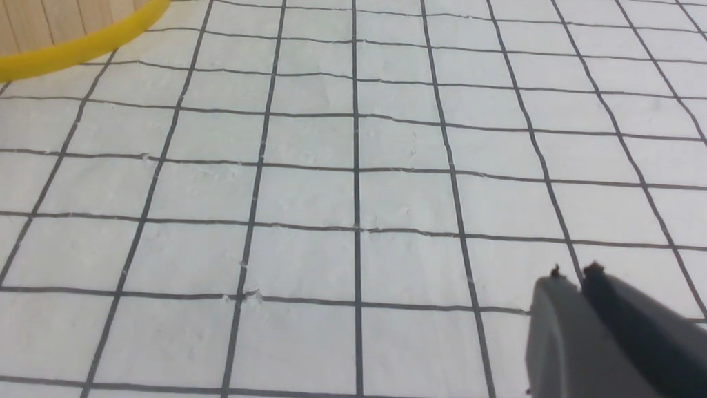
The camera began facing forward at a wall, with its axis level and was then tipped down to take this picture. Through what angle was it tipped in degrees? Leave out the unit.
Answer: 45
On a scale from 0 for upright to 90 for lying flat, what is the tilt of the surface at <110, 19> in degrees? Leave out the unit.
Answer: 0
